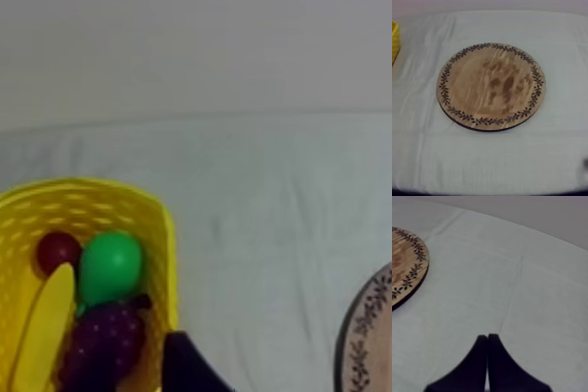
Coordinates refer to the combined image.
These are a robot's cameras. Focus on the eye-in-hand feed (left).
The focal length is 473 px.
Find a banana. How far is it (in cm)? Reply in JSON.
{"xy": [43, 340], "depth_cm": 43.9}
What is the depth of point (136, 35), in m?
0.51
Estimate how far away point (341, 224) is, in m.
0.52
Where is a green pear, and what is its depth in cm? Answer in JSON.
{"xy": [110, 265], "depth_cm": 45.1}
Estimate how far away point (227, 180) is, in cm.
56.7
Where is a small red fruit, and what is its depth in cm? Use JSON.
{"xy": [57, 249], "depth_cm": 48.2}
